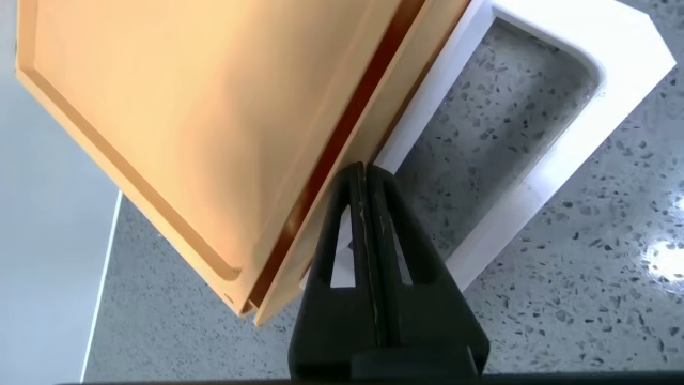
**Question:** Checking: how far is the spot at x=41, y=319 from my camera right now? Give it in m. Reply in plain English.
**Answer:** The spot at x=41, y=319 appears at a camera distance of 0.355 m.

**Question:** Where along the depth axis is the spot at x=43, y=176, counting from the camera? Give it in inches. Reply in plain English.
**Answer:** In camera coordinates, the spot at x=43, y=176 has a depth of 10.5 in.

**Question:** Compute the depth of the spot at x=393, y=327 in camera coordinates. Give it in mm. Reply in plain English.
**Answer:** The range from the camera to the spot at x=393, y=327 is 72 mm.

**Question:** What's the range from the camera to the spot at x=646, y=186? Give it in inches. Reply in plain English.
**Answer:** The spot at x=646, y=186 appears at a camera distance of 5.2 in.

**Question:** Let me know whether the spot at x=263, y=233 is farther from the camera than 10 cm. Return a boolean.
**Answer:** True

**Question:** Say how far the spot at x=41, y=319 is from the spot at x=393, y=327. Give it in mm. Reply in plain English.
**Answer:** A straight line from the spot at x=41, y=319 to the spot at x=393, y=327 would be 438 mm long.

